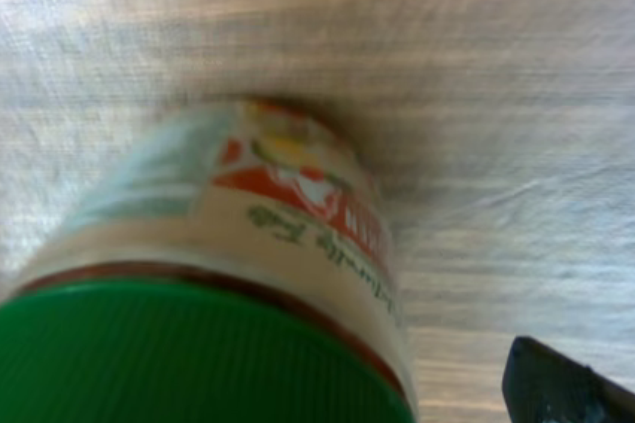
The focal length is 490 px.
lateral gap to the green ribbed lid at (157, 379): 1.1 centimeters left
